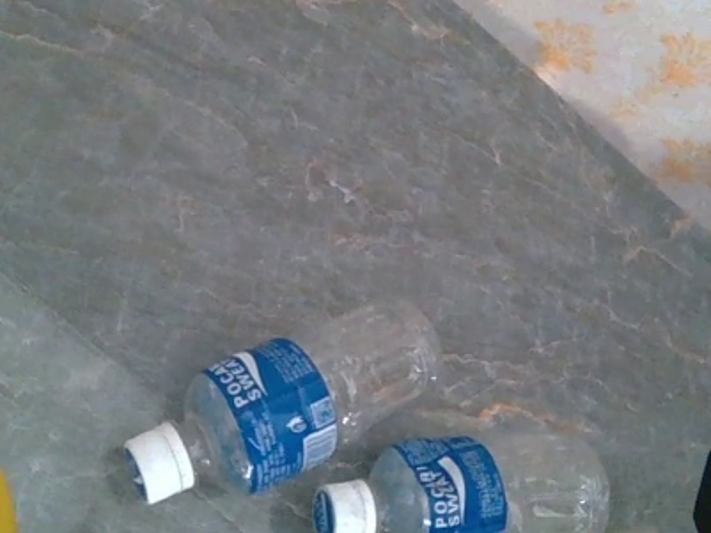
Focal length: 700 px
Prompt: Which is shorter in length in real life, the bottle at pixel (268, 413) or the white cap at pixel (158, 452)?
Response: the white cap

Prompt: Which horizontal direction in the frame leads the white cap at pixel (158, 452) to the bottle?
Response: right

